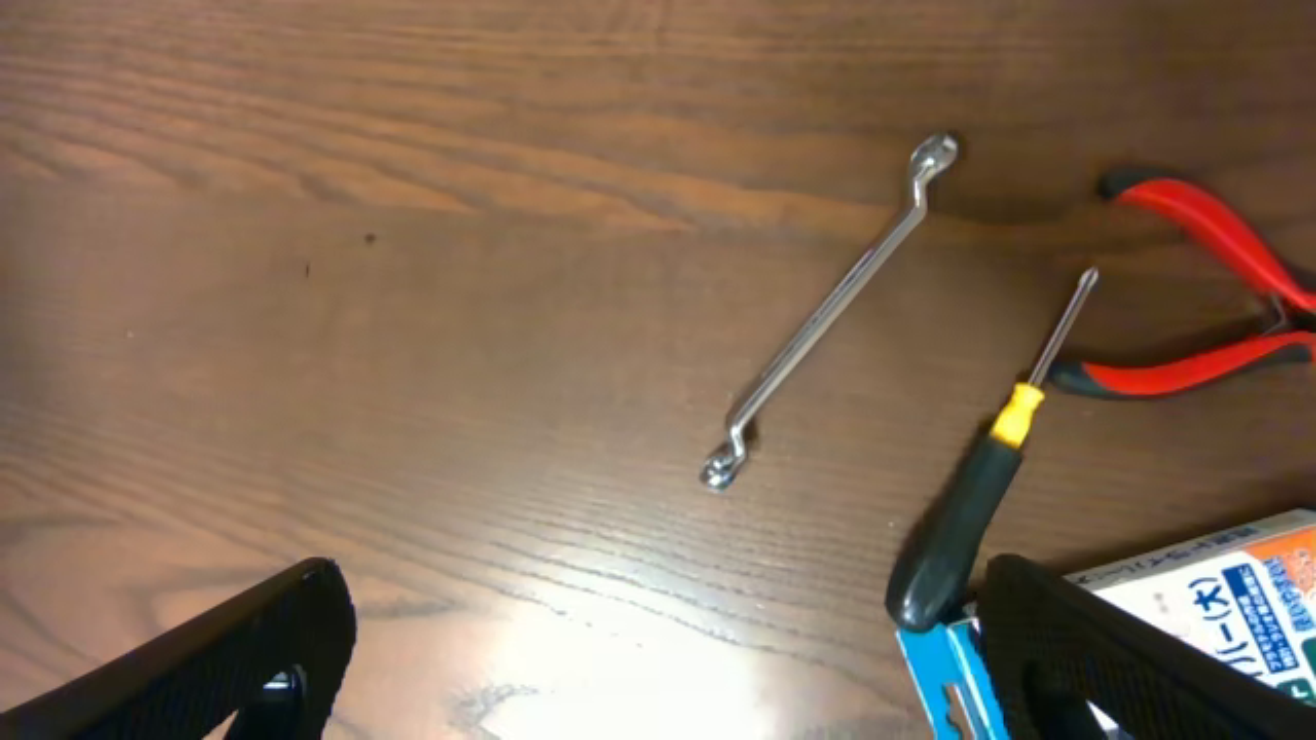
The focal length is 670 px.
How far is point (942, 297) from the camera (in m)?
0.26
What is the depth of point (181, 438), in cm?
34.1
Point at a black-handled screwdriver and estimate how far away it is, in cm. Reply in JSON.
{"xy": [985, 504], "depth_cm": 24.0}
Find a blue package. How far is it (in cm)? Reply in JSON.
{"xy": [1218, 615], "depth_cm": 21.1}
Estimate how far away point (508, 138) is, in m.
0.31
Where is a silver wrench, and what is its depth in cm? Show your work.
Position in the image: (833, 309)
Edge pixels: (707, 484), (953, 136)
Size in pixels = sqrt((953 - 707)**2 + (484 - 136)**2) = 426 px
Actual size ~ 16.9 cm
Depth = focal length * actual size / size in pixels = 670 * 16.9 / 426 = 26.6 cm
